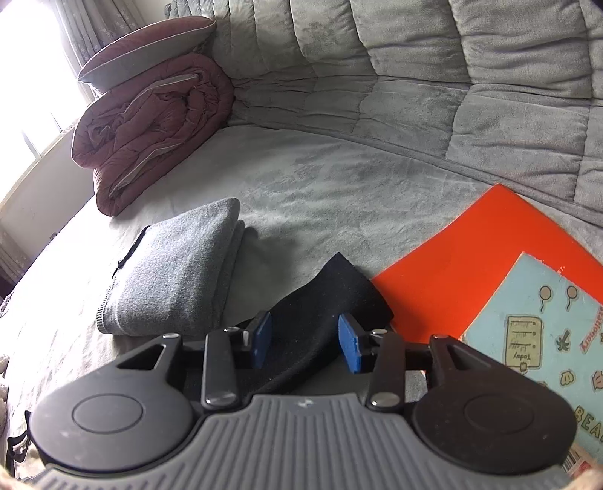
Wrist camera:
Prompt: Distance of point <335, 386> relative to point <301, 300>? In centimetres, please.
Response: 7.4 centimetres

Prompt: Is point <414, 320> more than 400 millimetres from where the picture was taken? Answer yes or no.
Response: No

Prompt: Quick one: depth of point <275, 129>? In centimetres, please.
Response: 51.2 centimetres

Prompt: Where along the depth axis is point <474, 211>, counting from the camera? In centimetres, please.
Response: 20.1 centimetres

